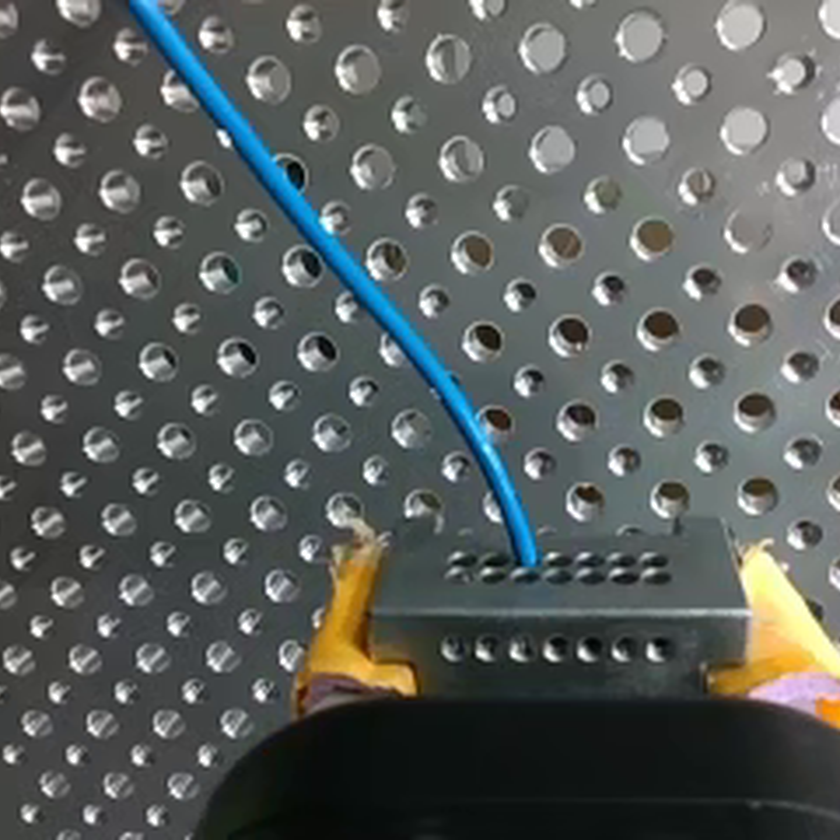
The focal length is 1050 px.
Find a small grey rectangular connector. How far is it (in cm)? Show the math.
Pixel: (610, 621)
Edges: (372, 607), (747, 607)
Apparent size = 747 − 372 = 375 px
Physical size ≈ 4.3 cm
Distance from the camera = focal length × physical size ÷ apparent size = 1050 × 4.3 ÷ 375 = 12.0 cm
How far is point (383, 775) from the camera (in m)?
0.08
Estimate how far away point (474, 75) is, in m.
0.22
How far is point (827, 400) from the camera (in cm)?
23.2
